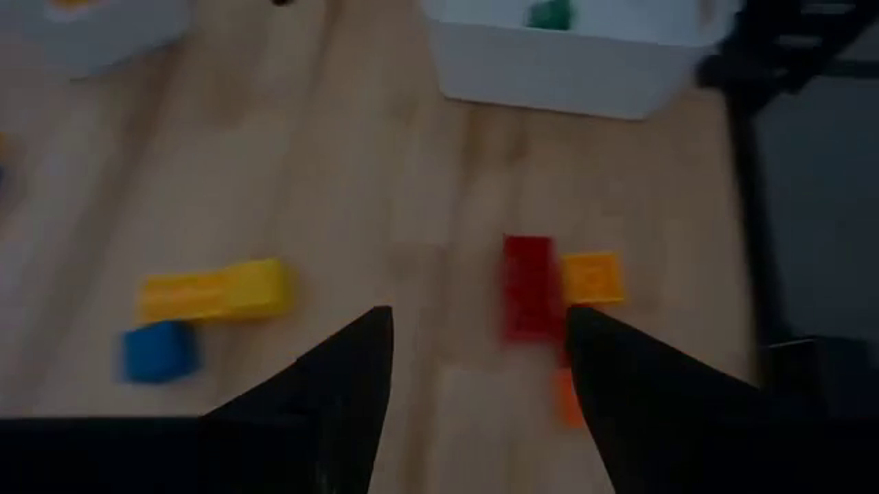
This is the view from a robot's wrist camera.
In the gripper frame, how far must I translate up or down so I'm aligned with the orange block @ (x=566, y=404)?
The orange block @ (x=566, y=404) is 113 mm down.
Test item: indicate whether the red block @ (x=532, y=281) is located left or right of the gripper.
Pretty sure it's right.
In this image, how far are the gripper's fingertips from the square yellow-orange brick @ (x=591, y=269)?
approx 184 mm
Tell me the along-axis distance from the gripper's tips to the orange block @ (x=566, y=404).
About 112 mm.
How much approach distance remains between the fingertips and the red block @ (x=532, y=281)?
154 mm or so.
